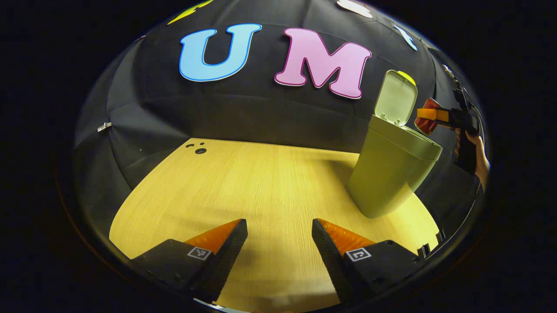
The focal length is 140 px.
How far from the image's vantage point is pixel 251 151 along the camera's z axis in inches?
24.22

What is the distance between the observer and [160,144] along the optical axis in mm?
542

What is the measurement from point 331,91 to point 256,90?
29.1 centimetres

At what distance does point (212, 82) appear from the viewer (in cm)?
42.1

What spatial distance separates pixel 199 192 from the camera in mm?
353

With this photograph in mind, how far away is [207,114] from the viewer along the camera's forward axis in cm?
52.6

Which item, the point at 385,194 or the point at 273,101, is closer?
the point at 385,194

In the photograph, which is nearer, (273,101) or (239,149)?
(273,101)

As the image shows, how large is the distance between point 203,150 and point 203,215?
0.39 meters

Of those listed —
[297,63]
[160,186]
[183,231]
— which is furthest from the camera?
[297,63]

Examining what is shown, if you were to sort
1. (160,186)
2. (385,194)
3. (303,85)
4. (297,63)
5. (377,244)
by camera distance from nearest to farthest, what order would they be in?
(377,244), (385,194), (160,186), (297,63), (303,85)

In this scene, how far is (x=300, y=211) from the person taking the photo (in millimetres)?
348

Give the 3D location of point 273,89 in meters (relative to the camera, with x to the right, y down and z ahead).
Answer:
(-0.016, -0.308, 0.462)

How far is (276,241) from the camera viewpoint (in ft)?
0.85

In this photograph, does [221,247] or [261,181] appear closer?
[221,247]

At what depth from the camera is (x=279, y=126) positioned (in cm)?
58.2

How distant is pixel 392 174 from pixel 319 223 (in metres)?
0.24

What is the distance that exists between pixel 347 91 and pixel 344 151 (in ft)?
1.17

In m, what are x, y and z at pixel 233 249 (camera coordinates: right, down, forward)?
(-0.040, 0.091, 0.098)

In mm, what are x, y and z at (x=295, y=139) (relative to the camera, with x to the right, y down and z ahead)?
(82, -113, 623)

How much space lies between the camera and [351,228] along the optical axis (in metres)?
0.29

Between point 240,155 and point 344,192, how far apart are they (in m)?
0.43

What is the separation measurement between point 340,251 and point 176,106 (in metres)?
0.74
